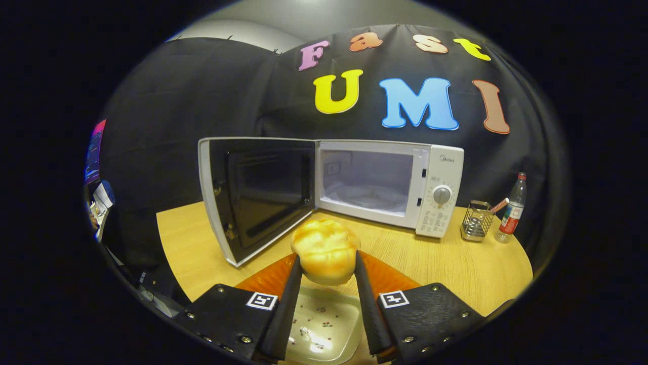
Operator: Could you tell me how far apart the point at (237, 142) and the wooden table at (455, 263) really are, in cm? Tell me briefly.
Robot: Approximately 47.0 centimeters.
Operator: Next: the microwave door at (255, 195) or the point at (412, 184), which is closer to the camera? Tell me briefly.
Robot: That would be the microwave door at (255, 195).
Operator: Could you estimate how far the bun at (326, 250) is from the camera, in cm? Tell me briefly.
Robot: It's about 12.9 centimeters away.
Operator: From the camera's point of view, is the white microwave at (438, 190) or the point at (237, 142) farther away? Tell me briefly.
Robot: The white microwave at (438, 190) is further.
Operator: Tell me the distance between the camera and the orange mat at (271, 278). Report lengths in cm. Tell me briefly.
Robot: About 9.3 centimeters from the camera.
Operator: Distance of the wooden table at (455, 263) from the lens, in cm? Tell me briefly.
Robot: Close to 23.2 centimeters.
